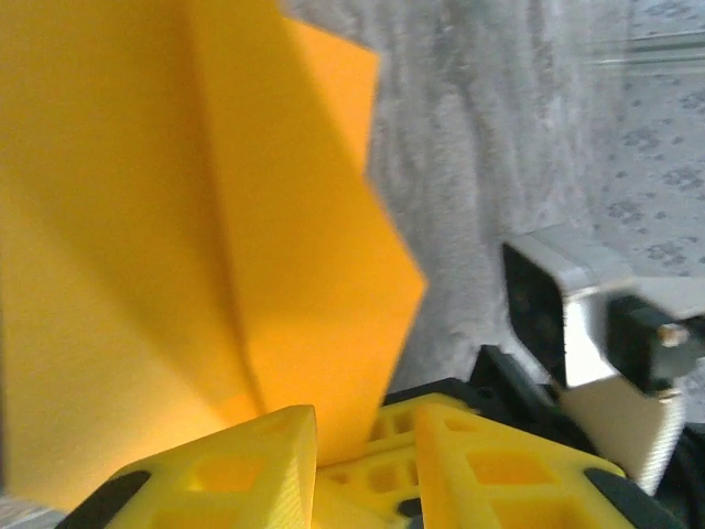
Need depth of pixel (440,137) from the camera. It's about 19 centimetres away.
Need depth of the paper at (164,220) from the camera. It's about 9 centimetres away.
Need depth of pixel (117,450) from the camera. It's about 9 centimetres away.
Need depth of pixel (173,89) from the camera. It's about 9 centimetres away.
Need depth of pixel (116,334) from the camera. It's about 9 centimetres away.
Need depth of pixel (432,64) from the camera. It's about 17 centimetres away.
